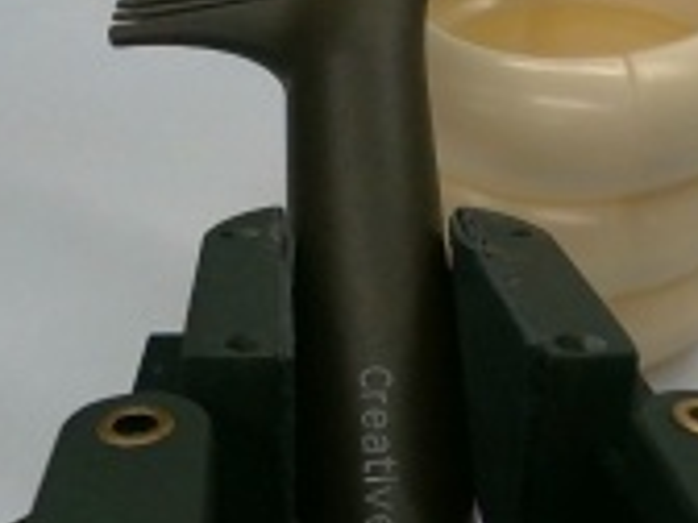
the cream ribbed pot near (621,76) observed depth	7.3 in.
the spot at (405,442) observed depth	3.2 in.
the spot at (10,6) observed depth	17.6 in.
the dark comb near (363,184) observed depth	3.7 in.
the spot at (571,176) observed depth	7.7 in.
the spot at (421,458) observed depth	3.2 in.
